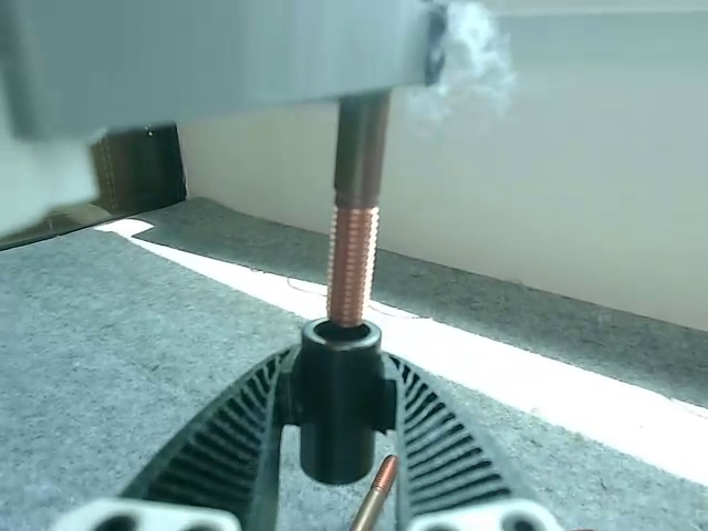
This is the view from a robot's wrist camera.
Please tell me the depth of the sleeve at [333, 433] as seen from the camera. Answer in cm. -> 11.3 centimeters
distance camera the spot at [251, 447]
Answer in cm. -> 9.0 centimeters
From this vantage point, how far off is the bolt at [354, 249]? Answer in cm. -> 10.8 centimeters
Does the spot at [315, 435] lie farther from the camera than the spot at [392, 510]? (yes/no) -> No
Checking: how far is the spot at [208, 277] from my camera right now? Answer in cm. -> 52.5 centimeters
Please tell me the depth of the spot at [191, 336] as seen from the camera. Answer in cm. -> 41.8 centimeters
